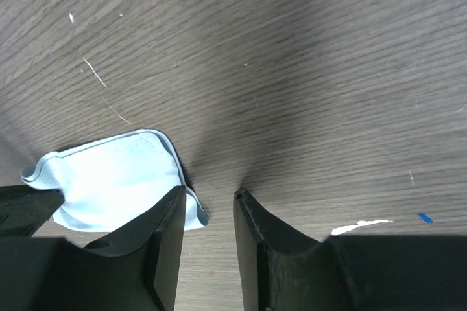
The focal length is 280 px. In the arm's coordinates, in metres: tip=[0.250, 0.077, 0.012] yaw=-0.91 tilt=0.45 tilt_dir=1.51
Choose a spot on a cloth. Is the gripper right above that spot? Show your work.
Cloth: pixel (114, 174)
Going straight down, the gripper lands at: (211, 186)
Gap right in the image ≈ -0.061 m
Gap up in the image ≈ -0.006 m (measured parallel to the ground, though from here the point appears above the landing spot)
Image right, in the arm's axes = (cos(yaw), sin(yaw)) = (cos(-0.91), sin(-0.91)) = (0.614, -0.790)
Image up, in the arm's axes = (-sin(yaw), cos(yaw)) = (0.790, 0.614)
Move = gap right * image right + gap up * image up = -0.061 * (0.614, -0.790) + (-0.006) * (0.790, 0.614) = (-0.042, 0.045) m
New position = tip + move = (0.250, 0.077) + (-0.042, 0.045) = (0.208, 0.122) m
Length of the move = sqrt((-0.042)^2 + 0.045^2) = 0.062 m
Lined up (within 0.02 m)? 0.062 >= 0.02, so no
